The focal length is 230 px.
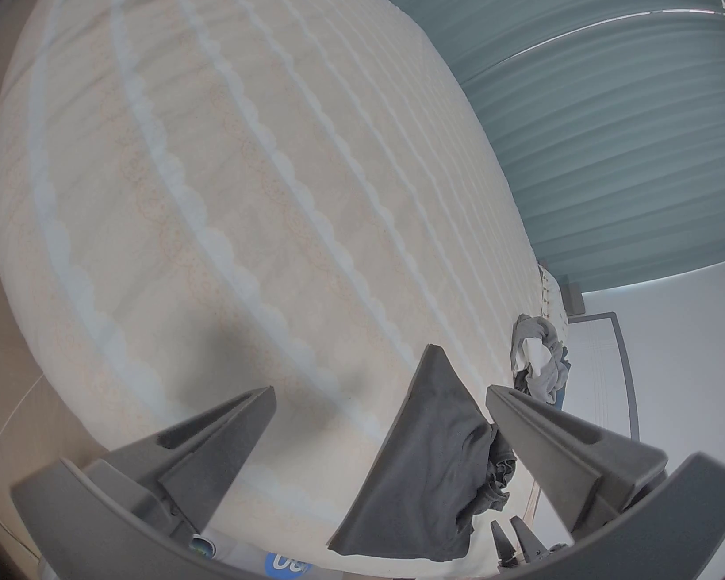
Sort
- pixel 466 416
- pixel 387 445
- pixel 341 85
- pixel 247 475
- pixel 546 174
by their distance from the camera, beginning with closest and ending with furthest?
pixel 247 475 < pixel 387 445 < pixel 341 85 < pixel 466 416 < pixel 546 174

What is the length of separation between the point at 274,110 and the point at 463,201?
37.4 cm

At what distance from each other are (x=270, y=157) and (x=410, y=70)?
50.8 cm

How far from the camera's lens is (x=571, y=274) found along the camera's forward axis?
1.324 meters

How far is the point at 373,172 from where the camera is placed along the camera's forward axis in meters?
0.229

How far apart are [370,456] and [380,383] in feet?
0.206

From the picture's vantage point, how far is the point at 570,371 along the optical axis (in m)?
0.935

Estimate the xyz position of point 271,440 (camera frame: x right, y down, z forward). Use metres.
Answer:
(-0.056, 0.092, 0.122)

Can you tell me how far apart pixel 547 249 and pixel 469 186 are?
140.9 centimetres

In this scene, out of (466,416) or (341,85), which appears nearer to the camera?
(341,85)

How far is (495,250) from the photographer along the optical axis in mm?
504

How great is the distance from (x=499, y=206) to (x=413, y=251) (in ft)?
2.036

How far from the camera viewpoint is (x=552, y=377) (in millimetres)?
413

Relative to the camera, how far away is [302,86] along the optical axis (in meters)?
0.178

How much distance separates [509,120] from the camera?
1021 mm

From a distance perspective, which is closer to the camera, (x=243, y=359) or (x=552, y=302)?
(x=243, y=359)

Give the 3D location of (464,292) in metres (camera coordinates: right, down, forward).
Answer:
(0.154, 0.005, 0.328)

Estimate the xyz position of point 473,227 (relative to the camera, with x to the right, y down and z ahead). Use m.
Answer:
(0.219, -0.124, 0.415)

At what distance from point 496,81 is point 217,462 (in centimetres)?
176.5

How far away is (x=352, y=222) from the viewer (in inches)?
7.82

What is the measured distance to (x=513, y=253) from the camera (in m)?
0.672

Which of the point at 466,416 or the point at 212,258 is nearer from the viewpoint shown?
the point at 212,258

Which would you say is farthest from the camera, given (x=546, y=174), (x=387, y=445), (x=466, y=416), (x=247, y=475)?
(x=546, y=174)
